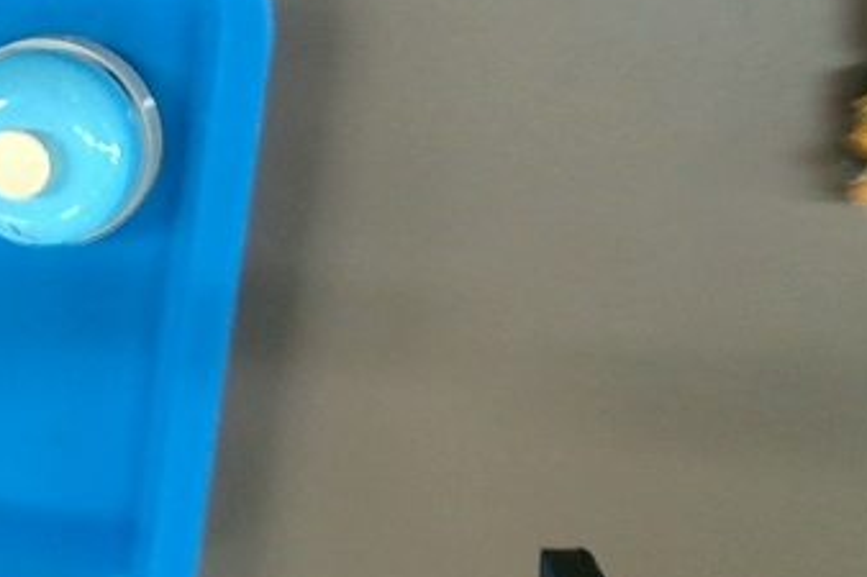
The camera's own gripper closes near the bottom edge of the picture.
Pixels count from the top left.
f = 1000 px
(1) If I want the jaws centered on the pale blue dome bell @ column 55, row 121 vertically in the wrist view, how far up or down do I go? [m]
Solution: 0.071 up
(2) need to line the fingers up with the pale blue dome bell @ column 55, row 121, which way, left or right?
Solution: left
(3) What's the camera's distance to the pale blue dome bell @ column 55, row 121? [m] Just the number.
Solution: 0.276
